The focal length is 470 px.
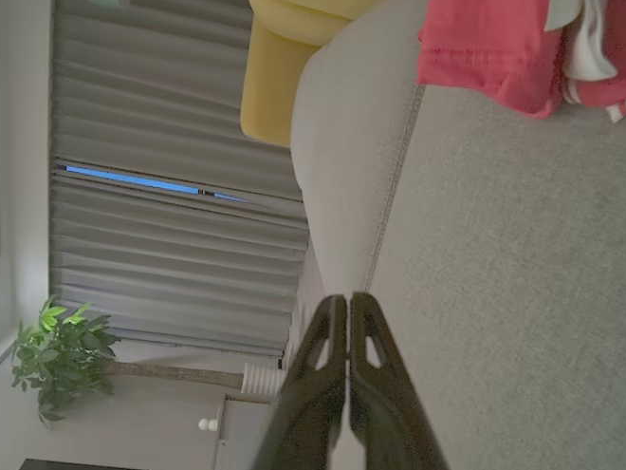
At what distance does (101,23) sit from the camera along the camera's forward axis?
3357 mm

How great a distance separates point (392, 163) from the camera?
1.924 feet

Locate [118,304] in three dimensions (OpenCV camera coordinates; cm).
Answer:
(-164.0, 58.9, 401.1)

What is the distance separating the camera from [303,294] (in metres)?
3.577

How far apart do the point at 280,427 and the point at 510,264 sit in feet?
0.537

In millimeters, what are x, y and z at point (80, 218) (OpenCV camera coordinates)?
(-1812, -120, 3773)

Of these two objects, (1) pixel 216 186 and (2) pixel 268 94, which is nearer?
(2) pixel 268 94

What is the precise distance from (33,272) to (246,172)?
1879mm

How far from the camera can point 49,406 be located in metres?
3.125

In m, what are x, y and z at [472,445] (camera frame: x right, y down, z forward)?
(0.072, 0.096, 0.201)

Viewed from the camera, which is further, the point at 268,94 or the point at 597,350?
the point at 268,94

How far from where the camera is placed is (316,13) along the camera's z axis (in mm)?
1555

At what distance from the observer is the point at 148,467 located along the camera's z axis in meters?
2.867

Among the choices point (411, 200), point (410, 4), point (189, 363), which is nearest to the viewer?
point (411, 200)

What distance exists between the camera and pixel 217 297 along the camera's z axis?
4.059 metres

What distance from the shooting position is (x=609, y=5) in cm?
13.8

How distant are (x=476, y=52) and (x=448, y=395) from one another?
0.166 meters

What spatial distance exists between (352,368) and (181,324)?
13.959 ft

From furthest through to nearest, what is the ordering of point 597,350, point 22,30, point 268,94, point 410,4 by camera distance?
point 22,30 > point 268,94 > point 410,4 > point 597,350

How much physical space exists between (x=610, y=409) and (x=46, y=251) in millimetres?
4243

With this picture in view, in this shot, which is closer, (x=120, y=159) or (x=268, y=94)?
(x=268, y=94)

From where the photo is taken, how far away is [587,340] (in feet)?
0.499

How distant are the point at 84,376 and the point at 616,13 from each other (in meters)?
3.662
